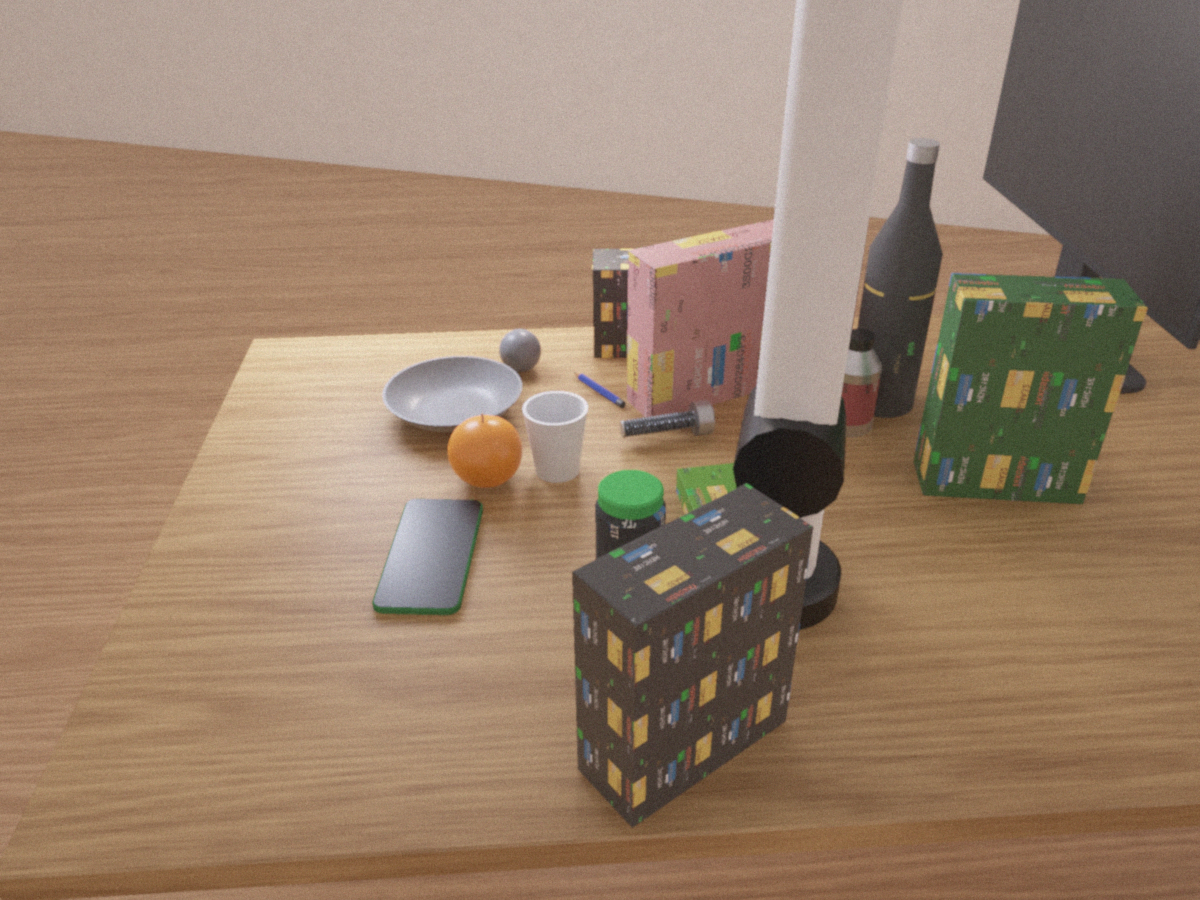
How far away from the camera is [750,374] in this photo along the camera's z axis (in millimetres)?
1159

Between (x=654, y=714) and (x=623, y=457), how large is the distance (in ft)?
1.506

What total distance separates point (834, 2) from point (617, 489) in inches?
15.69

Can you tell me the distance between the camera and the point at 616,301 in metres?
1.208

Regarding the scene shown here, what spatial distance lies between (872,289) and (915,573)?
326 millimetres

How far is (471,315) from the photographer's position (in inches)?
110.86

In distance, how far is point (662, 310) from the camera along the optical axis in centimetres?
105.0

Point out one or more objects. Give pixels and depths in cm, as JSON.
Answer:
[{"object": "ball", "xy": [520, 350], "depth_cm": 118.9}, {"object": "phone", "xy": [429, 558], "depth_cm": 91.4}]

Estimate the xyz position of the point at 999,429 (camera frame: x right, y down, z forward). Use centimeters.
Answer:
(38.3, -2.0, 95.2)

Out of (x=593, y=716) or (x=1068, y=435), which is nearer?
(x=593, y=716)

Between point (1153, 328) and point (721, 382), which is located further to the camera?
point (1153, 328)

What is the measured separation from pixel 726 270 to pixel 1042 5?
552mm

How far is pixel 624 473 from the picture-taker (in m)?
0.842

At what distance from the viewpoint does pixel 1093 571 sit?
0.905 meters

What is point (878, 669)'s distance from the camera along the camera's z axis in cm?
80.7

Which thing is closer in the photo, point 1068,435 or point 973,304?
point 973,304

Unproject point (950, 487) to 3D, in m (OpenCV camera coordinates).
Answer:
(0.351, 0.038, 0.994)

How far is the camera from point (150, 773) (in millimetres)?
726
